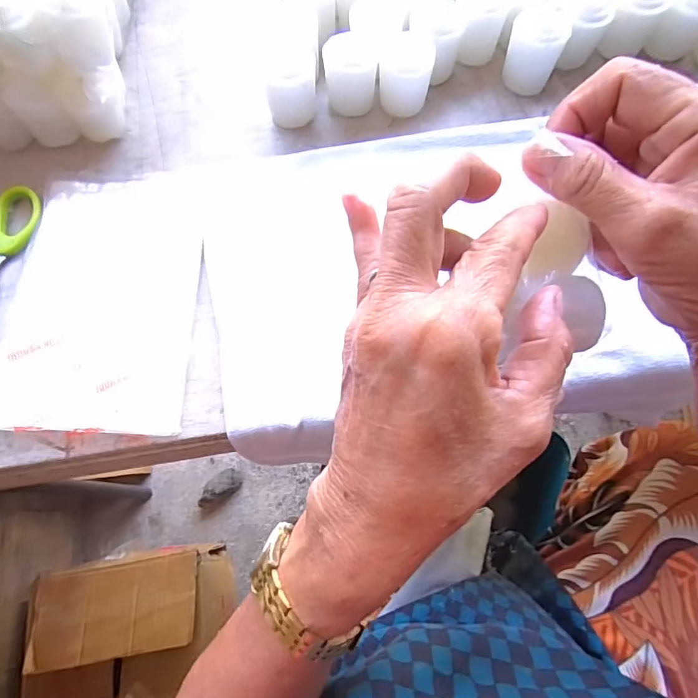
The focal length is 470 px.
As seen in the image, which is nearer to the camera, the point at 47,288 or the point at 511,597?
the point at 47,288

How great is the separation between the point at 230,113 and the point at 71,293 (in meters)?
0.178

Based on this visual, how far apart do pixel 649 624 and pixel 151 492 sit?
35.23 inches

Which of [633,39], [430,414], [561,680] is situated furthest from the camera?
[633,39]

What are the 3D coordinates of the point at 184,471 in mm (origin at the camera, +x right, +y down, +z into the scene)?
(-345, 257, 988)

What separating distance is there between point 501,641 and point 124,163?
404 mm

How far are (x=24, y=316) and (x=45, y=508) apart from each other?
733 millimetres

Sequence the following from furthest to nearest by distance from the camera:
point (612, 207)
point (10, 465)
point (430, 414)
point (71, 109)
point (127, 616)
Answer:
point (127, 616)
point (71, 109)
point (10, 465)
point (612, 207)
point (430, 414)

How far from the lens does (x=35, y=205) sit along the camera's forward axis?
32.9 cm

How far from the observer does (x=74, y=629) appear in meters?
0.715

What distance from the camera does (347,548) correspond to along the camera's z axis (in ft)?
0.531

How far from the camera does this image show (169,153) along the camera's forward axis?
0.351m

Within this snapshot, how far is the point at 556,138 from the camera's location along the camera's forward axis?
180mm

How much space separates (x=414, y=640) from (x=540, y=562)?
0.248m

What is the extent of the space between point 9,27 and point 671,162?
356mm

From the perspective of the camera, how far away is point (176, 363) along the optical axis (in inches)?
11.54

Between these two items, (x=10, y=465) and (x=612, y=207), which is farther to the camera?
(x=10, y=465)

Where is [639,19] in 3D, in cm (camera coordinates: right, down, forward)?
(21.5, -24.4, 34.8)

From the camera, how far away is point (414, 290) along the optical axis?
15.4 centimetres

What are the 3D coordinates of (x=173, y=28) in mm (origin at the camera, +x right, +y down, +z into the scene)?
(-147, -267, 393)

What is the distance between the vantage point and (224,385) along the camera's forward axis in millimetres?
290

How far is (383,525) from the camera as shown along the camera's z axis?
0.153 metres

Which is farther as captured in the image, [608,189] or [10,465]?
[10,465]
